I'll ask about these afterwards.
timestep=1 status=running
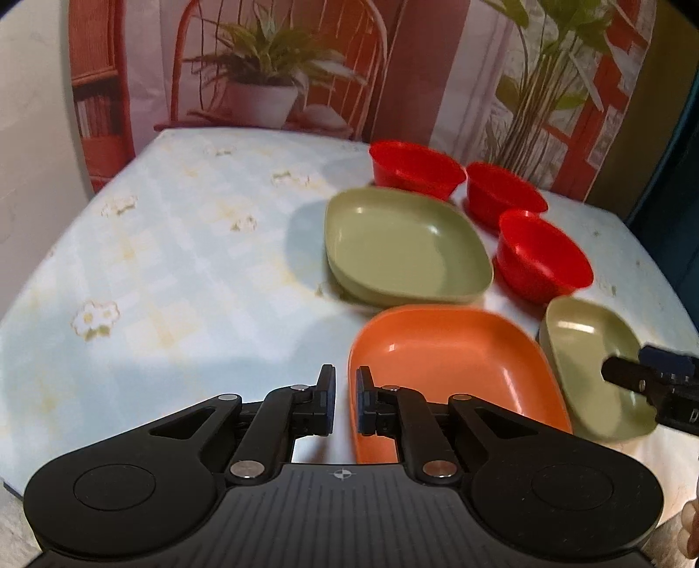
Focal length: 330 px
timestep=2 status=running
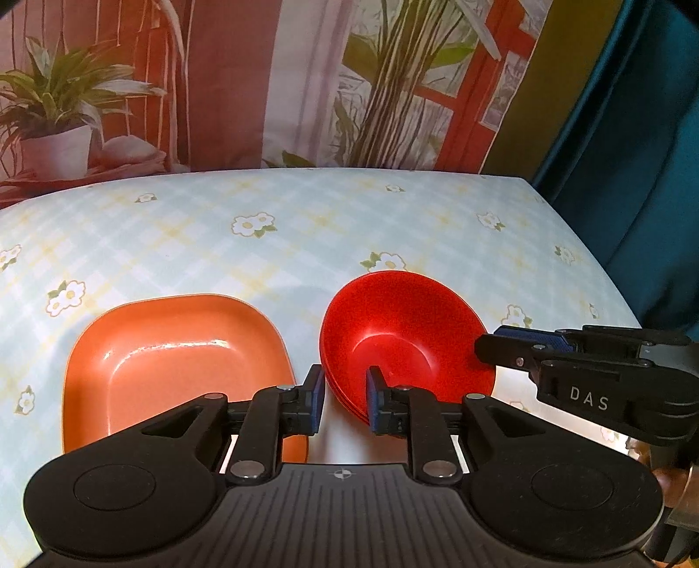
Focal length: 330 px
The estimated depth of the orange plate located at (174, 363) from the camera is twenty centimetres.
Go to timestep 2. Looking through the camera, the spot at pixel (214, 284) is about twenty-six centimetres away.
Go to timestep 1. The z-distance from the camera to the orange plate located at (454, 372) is twenty-two centimetres.
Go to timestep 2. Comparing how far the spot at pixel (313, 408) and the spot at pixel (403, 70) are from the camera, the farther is the spot at pixel (403, 70).
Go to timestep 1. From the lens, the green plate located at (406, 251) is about thirty centimetres away.
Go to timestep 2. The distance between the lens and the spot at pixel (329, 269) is twenty-nine centimetres.
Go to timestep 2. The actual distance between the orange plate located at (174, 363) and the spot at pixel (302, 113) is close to thirty-seven centimetres.
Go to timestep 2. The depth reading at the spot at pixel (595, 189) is forty-four centimetres.
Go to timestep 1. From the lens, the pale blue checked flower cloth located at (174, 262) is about twenty-five centimetres away.
